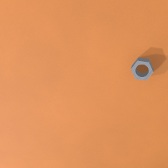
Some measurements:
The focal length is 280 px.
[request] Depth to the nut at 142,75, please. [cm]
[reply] 18.8
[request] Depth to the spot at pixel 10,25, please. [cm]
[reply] 20.0
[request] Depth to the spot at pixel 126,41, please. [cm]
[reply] 18.5
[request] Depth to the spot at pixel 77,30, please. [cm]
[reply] 19.0
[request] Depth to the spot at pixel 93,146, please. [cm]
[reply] 22.6
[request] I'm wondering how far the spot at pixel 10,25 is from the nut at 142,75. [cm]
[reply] 9.0
